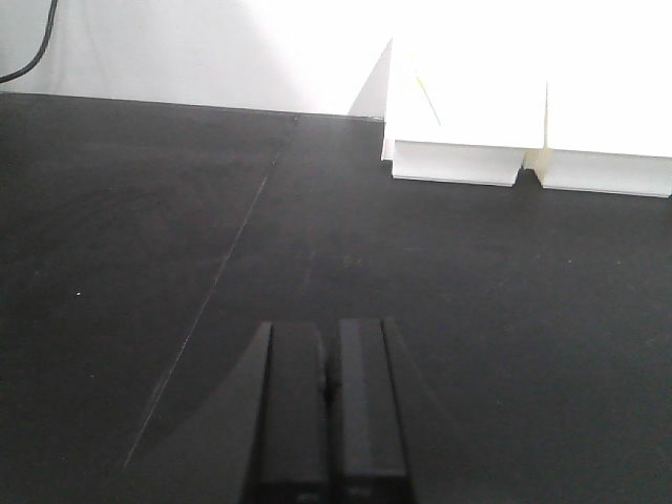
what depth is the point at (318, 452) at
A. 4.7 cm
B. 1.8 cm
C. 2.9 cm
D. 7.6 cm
D

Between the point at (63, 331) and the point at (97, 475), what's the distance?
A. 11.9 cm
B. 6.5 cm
A

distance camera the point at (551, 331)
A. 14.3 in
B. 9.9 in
A

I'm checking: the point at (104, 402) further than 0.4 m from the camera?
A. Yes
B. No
B

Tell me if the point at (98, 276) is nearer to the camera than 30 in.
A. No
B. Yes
B

